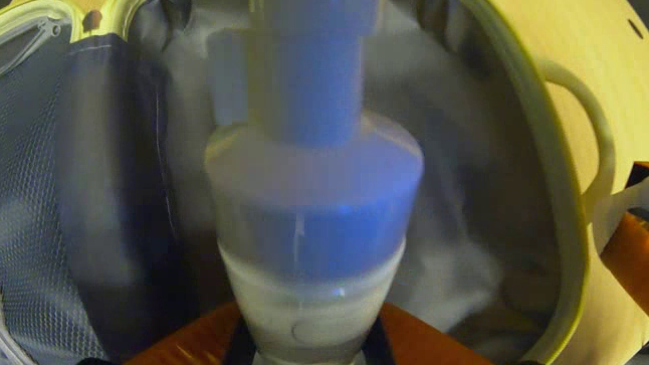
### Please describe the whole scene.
A pale bottle with a rounded shoulder is held upright in the middle of the view, blurred by motion. Behind it is an open case with a dark grey lining, a yellowish rim and a mesh section on the left. The case rests on a light wooden-looking surface, and orange and black gripper parts show at the bottom.

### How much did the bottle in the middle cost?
The photo doesn't show a price, so I can't tell what the bottle cost.

### what is distance of pixel 418,298 to the camera
18.4 cm from the camera.

### How much farther from the camera is the open suitcase at 554,205 than the pump bottle at 312,205?
Just about 7.4 cm.

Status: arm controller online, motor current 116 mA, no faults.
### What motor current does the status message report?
The status message reports a motor current of 116 mA.

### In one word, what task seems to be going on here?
Packing

### Tell me the distance from the viewpoint to pixel 471,282.
That's 18.3 cm.

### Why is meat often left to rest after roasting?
Resting lets the juices settle back into the meat, so less runs out when it is carved.

